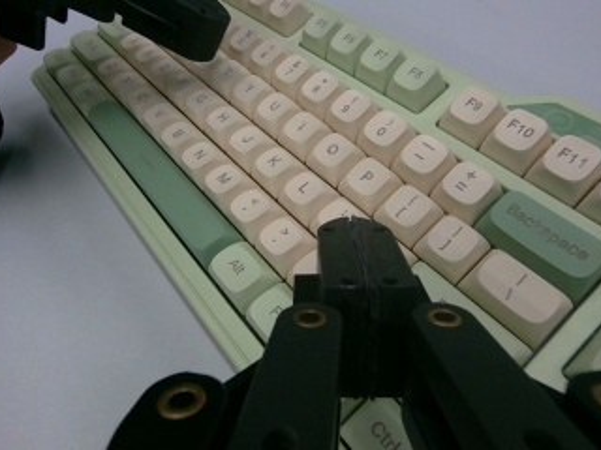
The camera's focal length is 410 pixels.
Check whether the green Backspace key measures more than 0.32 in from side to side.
Yes.
